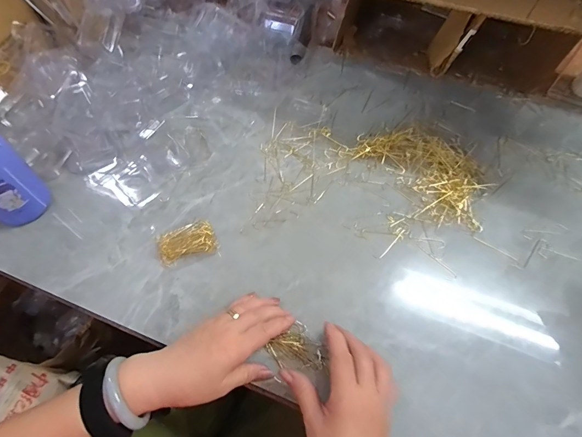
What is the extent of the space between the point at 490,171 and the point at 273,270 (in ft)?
1.184

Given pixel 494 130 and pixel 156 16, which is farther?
pixel 156 16

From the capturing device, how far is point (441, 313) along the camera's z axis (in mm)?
420

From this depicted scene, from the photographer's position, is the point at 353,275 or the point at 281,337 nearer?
the point at 281,337

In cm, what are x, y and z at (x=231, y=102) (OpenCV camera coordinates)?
(-10.6, -20.1, 57.7)

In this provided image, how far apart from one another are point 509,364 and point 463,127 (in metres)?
0.362

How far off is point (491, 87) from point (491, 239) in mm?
324

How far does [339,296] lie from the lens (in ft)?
1.361

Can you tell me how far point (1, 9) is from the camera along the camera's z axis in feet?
1.583

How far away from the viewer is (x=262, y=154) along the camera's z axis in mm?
522

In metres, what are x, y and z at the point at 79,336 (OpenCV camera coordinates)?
(-0.409, 0.227, 0.609)

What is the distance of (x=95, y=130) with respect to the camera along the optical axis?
18.98 inches

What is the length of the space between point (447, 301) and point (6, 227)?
0.584 meters

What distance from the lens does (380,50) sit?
670 mm

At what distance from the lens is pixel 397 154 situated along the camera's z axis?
53.3 centimetres

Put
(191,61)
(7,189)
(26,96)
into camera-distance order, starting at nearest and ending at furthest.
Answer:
(7,189), (26,96), (191,61)

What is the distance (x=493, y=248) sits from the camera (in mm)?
473

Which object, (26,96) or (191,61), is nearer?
(26,96)

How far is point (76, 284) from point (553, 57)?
0.810 metres

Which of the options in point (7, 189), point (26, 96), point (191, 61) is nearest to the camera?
point (7, 189)

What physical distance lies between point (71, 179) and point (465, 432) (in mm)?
584

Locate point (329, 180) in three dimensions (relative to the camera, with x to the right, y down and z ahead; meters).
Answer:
(0.054, -0.056, 0.504)

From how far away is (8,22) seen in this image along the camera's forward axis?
496 millimetres
